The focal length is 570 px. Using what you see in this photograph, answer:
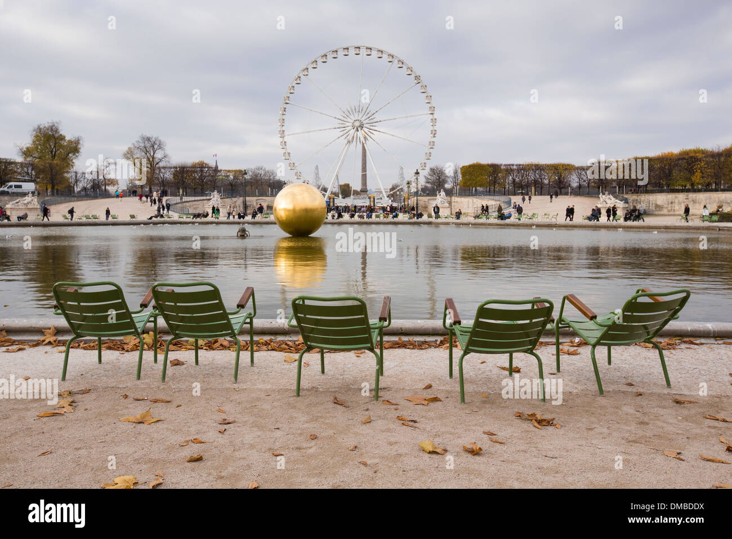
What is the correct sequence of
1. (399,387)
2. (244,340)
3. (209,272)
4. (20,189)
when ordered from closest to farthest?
(399,387) < (244,340) < (209,272) < (20,189)

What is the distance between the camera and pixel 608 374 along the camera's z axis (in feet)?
18.0

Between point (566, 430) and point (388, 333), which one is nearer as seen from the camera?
point (566, 430)

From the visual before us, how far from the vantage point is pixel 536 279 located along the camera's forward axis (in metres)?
12.8

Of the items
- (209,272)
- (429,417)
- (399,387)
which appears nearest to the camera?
(429,417)

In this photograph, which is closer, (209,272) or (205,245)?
(209,272)

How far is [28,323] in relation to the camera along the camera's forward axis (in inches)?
276

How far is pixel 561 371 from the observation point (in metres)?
5.58

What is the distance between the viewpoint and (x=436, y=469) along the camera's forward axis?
3.39m

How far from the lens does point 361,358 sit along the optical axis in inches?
242

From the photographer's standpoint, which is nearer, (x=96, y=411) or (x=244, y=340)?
(x=96, y=411)

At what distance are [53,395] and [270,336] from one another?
2.68 m

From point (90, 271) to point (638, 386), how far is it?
12.9m

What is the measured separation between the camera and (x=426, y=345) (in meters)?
6.65

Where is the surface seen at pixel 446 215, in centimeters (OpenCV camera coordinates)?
(856, -574, 6066)

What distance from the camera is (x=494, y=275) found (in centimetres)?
1352

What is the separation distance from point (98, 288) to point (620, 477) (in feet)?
34.3

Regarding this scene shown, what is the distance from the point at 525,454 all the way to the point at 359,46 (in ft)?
141

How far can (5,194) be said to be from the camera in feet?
237

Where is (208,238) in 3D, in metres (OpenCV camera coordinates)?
(-7.53, -1.47, 27.19)

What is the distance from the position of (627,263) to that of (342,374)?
531 inches

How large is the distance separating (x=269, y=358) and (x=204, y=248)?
51.5 ft
